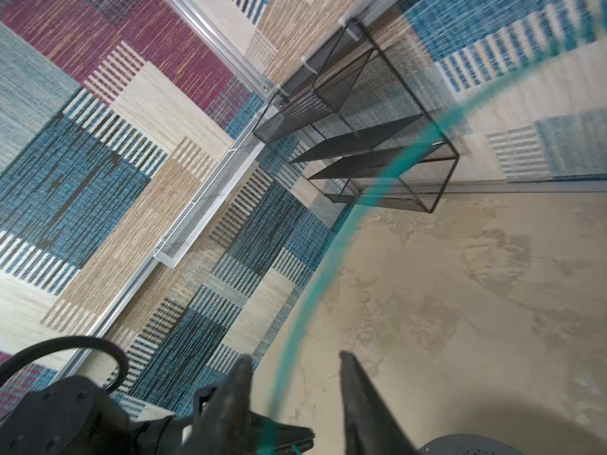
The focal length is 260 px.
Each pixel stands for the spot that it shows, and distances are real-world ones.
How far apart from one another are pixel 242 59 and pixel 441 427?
2.675 feet

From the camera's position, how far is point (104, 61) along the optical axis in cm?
56.4

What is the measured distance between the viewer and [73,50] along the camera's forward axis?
53.9 centimetres

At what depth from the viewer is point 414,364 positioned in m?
0.423

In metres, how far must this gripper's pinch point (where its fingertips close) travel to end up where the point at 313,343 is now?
0.565

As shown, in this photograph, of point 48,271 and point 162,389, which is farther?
point 162,389

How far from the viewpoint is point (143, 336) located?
0.664m

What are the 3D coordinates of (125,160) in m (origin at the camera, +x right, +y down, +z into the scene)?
(-0.430, -0.152, 0.602)

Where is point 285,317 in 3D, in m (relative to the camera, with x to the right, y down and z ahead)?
(-0.059, 0.272, 0.825)

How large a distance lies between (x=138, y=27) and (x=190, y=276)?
586mm

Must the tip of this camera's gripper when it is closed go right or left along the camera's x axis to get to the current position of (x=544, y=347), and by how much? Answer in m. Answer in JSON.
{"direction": "right", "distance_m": 0.299}

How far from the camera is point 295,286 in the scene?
84.4 centimetres

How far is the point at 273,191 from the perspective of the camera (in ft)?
2.546

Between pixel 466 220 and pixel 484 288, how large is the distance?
0.458 feet

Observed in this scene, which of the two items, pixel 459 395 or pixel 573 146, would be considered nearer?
pixel 459 395

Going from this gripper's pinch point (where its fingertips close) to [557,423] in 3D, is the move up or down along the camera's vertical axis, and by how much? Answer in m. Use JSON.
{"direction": "down", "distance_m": 0.147}

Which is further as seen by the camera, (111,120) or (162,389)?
(162,389)

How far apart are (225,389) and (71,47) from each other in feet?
2.572

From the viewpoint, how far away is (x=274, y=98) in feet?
2.116

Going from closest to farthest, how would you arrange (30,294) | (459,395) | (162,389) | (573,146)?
(459,395), (573,146), (30,294), (162,389)

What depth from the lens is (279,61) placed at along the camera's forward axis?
601 mm

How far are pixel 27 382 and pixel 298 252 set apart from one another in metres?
0.711

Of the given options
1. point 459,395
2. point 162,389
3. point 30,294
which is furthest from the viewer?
point 162,389

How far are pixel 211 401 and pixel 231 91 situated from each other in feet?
2.492

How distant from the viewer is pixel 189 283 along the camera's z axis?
2.299ft

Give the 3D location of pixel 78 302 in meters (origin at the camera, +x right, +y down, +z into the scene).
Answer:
(-0.533, 0.165, 0.591)

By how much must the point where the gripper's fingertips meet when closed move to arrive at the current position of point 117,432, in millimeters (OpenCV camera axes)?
(-150, 108, 113)
